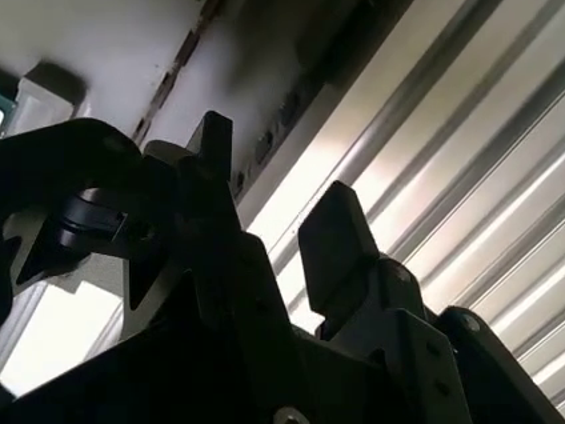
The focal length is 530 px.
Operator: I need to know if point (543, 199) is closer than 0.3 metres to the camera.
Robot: Yep
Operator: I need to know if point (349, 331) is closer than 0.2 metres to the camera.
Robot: Yep
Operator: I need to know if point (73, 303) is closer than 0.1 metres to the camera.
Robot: Nope
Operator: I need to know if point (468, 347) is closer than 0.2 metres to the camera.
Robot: Yep
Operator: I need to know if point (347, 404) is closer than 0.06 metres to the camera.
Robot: Nope
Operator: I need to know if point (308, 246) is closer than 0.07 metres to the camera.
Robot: Nope
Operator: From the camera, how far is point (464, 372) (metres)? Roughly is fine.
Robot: 0.10 metres
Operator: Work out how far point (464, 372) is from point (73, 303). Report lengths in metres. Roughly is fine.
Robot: 0.17 metres
